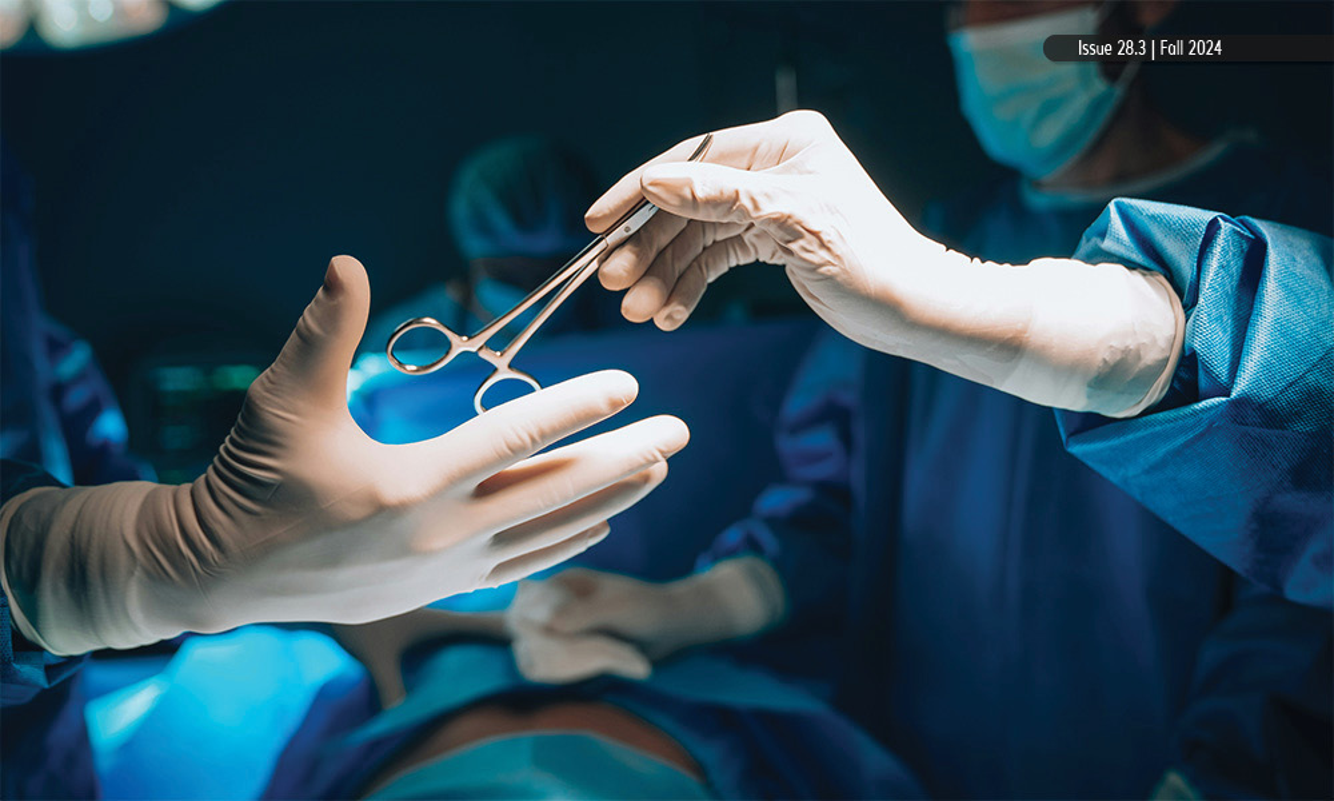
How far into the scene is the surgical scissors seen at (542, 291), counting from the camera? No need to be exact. Its depth is about 0.39 metres.
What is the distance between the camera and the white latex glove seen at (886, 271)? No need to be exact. 0.39 metres from the camera.
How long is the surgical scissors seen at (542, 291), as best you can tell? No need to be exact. Best guess, 0.17 metres.
